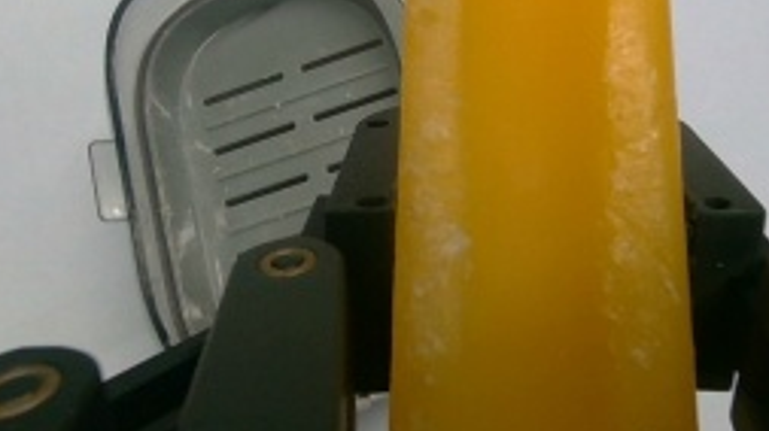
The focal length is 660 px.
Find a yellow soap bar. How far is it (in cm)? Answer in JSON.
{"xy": [542, 426], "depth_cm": 6.8}
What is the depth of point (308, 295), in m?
0.07
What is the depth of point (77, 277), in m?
0.20
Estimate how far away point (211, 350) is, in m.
0.06
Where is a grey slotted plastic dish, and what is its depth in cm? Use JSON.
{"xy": [253, 47], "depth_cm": 20.0}
